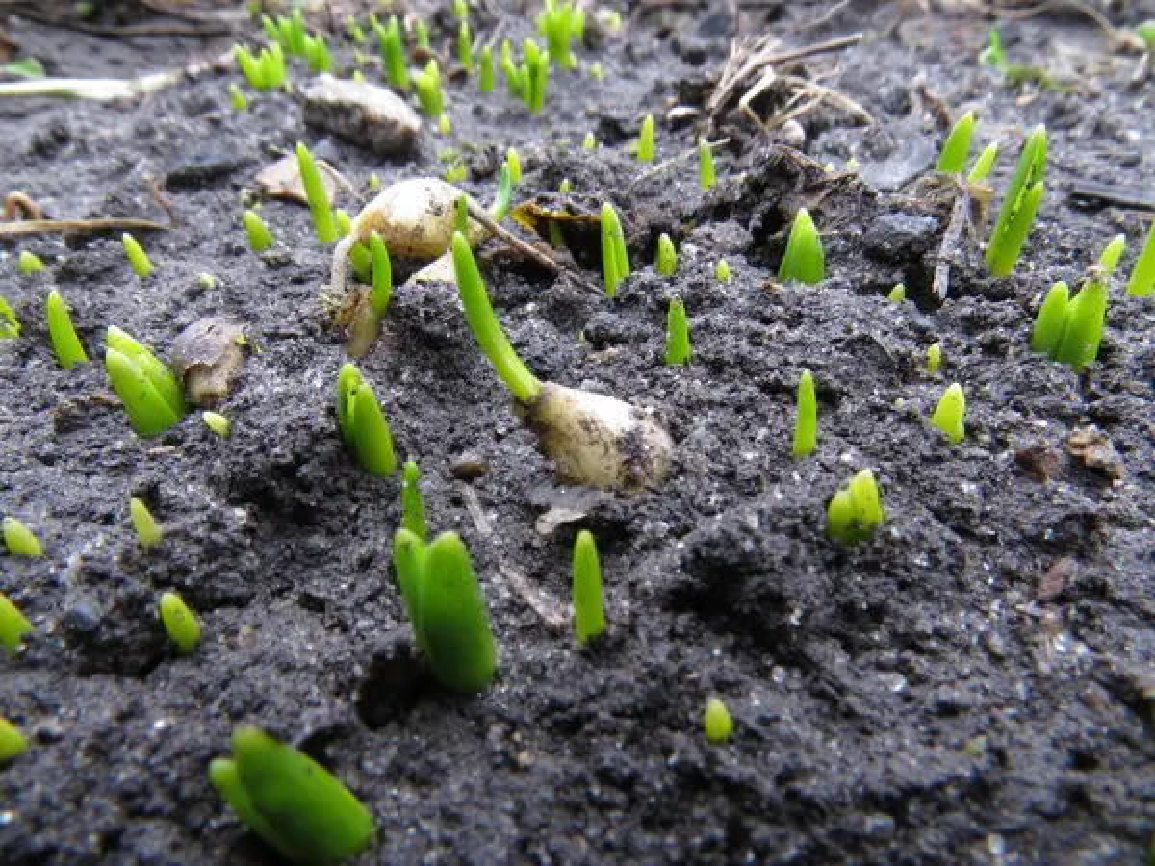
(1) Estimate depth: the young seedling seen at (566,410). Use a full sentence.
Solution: The distance from the camera to the young seedling seen at (566,410) is 16.0 cm.
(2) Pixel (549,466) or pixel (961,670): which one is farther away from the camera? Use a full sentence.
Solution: Looking at pixel (549,466) and pixel (961,670), the one further back is pixel (549,466).
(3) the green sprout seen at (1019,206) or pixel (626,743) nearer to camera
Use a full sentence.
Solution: Comparing the green sprout seen at (1019,206) and pixel (626,743), the smaller distance from the camera belongs to pixel (626,743).
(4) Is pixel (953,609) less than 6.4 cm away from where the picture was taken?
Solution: Nope.
